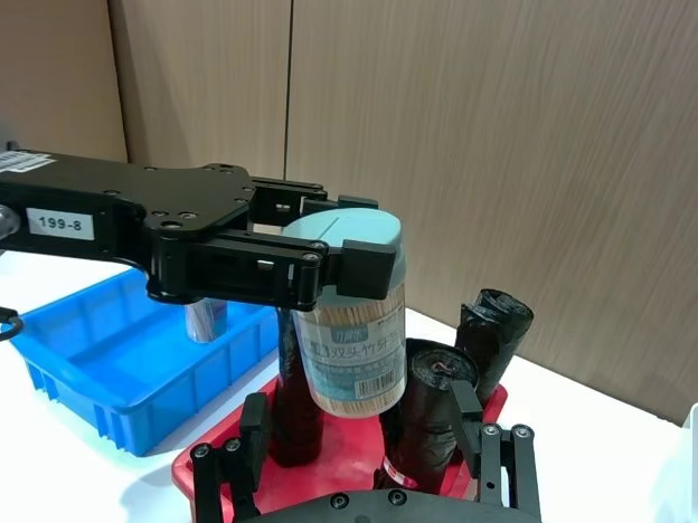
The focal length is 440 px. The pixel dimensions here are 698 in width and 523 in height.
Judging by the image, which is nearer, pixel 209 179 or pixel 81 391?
pixel 209 179

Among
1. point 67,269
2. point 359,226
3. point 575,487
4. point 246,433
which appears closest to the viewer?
point 246,433

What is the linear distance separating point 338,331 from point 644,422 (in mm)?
479

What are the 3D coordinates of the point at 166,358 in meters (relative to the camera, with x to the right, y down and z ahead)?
(-0.201, 0.107, 0.483)

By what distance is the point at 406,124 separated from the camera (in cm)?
54.7

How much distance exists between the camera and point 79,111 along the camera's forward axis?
780 millimetres

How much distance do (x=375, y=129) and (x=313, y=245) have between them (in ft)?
1.53

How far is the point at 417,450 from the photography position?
0.953 feet

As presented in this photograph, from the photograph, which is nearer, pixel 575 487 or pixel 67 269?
pixel 575 487

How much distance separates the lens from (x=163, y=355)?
0.49 metres

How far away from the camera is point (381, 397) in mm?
191

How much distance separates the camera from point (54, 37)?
70.9 cm

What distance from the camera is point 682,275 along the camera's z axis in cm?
43.6

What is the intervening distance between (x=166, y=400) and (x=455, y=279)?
0.38m

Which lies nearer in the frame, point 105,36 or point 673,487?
point 673,487

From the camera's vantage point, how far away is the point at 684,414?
0.48 meters

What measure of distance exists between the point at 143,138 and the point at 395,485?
0.80m

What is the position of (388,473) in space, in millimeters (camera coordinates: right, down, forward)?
(28, 151, 312)

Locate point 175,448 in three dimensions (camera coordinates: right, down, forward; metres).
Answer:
(-0.153, 0.165, 0.385)

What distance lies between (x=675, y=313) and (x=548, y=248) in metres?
0.14

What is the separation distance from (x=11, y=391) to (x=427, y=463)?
1.304 ft

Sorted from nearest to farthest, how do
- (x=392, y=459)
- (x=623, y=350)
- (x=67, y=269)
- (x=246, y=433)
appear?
(x=246, y=433)
(x=392, y=459)
(x=623, y=350)
(x=67, y=269)

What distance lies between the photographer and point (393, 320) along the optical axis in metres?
0.18
